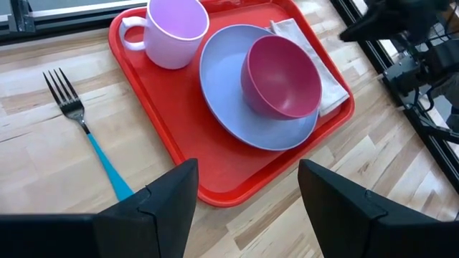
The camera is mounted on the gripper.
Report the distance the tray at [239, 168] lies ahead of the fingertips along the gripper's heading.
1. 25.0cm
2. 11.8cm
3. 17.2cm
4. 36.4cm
1. 25.0cm

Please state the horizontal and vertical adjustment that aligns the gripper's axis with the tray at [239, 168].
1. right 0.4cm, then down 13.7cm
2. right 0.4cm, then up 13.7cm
1. right 0.4cm, then down 13.7cm

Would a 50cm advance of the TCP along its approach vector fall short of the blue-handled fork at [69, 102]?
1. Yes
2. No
2. No

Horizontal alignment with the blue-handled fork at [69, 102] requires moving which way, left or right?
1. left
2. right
1. left

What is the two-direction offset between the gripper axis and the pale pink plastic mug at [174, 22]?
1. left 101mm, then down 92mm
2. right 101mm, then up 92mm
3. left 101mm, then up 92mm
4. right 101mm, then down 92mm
3. left 101mm, then up 92mm

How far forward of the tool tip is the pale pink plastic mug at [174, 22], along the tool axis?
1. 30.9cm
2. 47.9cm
1. 30.9cm

